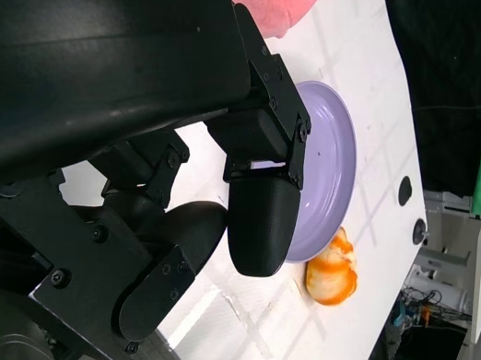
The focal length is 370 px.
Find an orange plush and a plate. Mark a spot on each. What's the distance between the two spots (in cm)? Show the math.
Orange plush: at (333, 272), depth ≈ 44.6 cm
Plate: at (329, 171), depth ≈ 46.6 cm
Offset in the image plane ≈ 12.4 cm
Depth offset = 46.6 - 44.6 = 2.0 cm
Straight-line distance = sqrt(offset in the image plane^2 + depth offset^2) = sqrt(12.4^2 + 2.0^2) = 12.6 cm
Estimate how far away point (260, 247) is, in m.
0.124
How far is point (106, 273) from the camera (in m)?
0.086
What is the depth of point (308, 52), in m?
0.412
